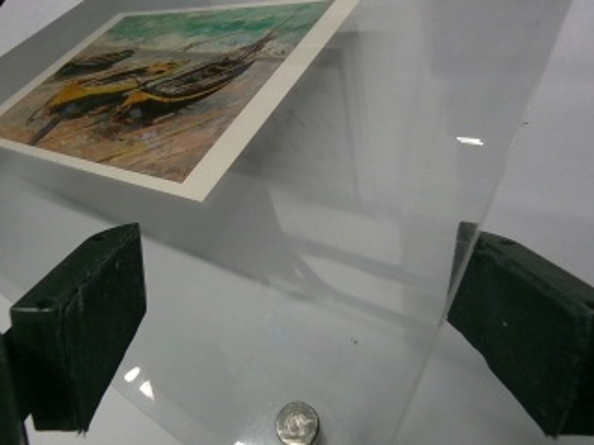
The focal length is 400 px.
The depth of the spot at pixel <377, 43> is 19.5 centimetres.
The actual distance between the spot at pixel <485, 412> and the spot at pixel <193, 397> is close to 9.9 centimetres.
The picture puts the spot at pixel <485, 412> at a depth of 11.9 centimetres.
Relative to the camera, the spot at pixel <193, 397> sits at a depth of 15.0 centimetres.
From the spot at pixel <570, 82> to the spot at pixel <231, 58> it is 13.2 centimetres.
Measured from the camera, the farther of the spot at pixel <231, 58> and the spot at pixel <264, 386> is the spot at pixel <231, 58>.
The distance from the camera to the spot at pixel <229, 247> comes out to 17.5 centimetres.
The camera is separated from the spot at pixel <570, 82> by 15.3 centimetres.
